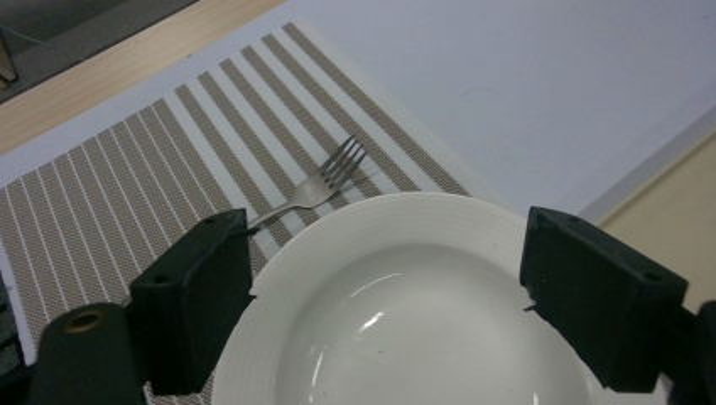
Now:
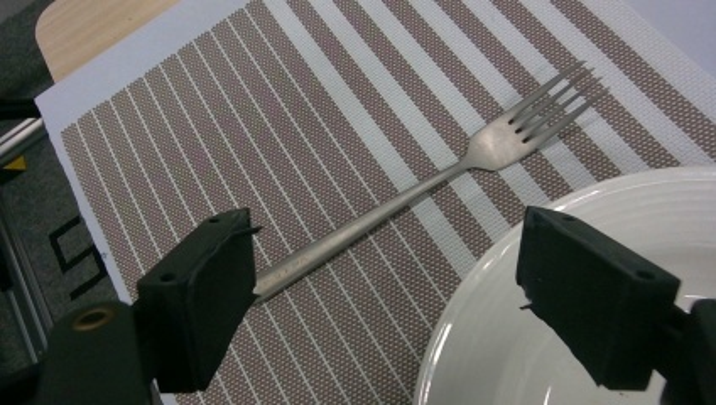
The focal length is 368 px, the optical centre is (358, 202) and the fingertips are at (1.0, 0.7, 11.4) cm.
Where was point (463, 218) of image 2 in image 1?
[288, 242]
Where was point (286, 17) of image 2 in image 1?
[180, 112]
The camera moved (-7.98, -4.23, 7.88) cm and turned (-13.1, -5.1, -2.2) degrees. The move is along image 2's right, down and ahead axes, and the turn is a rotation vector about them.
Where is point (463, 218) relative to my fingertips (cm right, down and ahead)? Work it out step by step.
In image 1: (288, 242)
Lens distortion: small
Corrected for the turn = (288, 242) rotated by (13.1, 5.1, 2.2) degrees = (322, 155)
Shift in x = 322 − 463 = -141 px
Pixels from centre = 322 − 358 = -36 px
Depth = (focal length × move right − pixels from centre × move ahead) ÷ shift = (368 × (-7.98) − (-36) × 7.88) ÷ (-141) = (-2936.64 − (-283.68)) ÷ (-141) = -2652.96 ÷ (-141) = 18.8 cm
Right of the camera = (x − centre x) × depth ÷ focal length = (463 − 358) × 18.8 ÷ 368 = 5.4 cm
Down from the camera = (y − centre y) × depth ÷ focal length = (218 − 202) × 18.8 ÷ 368 = 0.8 cm
From the fingertips = (right, down, depth) − fingertips = (5.4, 0.8, 18.8) − (1.0, 0.7, 11.4) = (4.4, 0.1, 7.4) cm
Is that point where the fingertips would close? no
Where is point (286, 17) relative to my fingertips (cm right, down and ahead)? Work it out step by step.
In image 1: (180, 112)
Lens distortion: small
Corrected for the turn = (180, 112) rotated by (13.1, 5.1, 2.2) degrees = (211, 15)
Shift in x = 211 − 286 = -75 px
Pixels from centre = 211 − 358 = -147 px
Depth = (focal length × move right − pixels from centre × move ahead) ÷ shift = (368 × (-7.98) − (-147) × 7.88) ÷ (-75) = (-2936.64 − (-1158.36)) ÷ (-75) = -1778.28 ÷ (-75) = 23.7 cm
Right of the camera = (x − centre x) × depth ÷ focal length = (286 − 358) × 23.7 ÷ 368 = -4.6 cm
Down from the camera = (y − centre y) × depth ÷ focal length = (17 − 202) × 23.7 ÷ 368 = -11.9 cm
From the fingertips = (right, down, depth) − fingertips = (-4.6, -11.9, 23.7) − (1.0, 0.7, 11.4) = (-5.6, -12.6, 12.3) cm
Is that point where the fingertips would close? no
